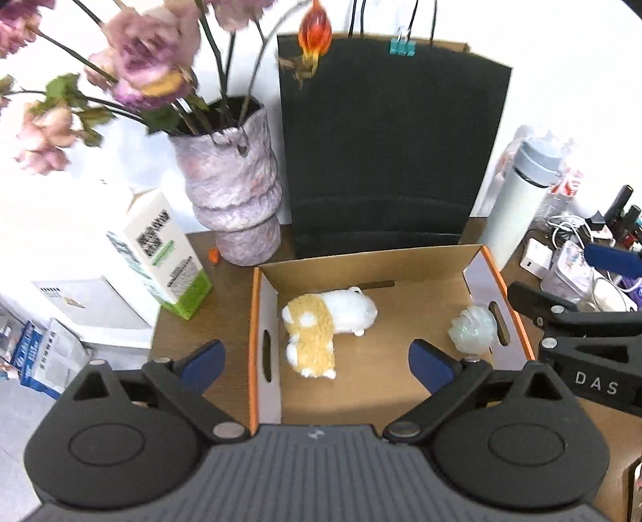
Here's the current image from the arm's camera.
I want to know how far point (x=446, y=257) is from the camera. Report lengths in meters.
0.400 meters
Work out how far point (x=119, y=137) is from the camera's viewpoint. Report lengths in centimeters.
37.8 centimeters
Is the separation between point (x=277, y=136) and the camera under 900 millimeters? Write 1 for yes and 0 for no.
1
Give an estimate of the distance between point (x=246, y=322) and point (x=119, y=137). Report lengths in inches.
14.5 inches
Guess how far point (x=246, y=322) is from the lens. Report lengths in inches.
16.2 inches
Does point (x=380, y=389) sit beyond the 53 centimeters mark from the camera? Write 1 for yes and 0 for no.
0
